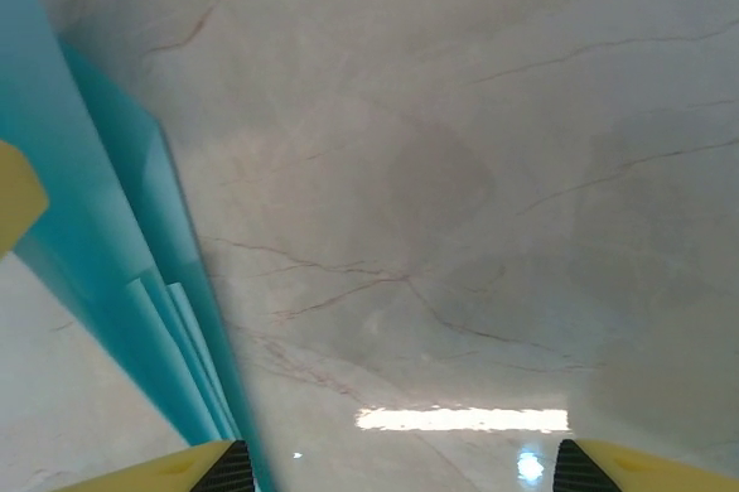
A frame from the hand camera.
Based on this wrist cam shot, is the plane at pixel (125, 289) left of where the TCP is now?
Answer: yes
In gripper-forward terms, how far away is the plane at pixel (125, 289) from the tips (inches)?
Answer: Around 2.4 inches forward.
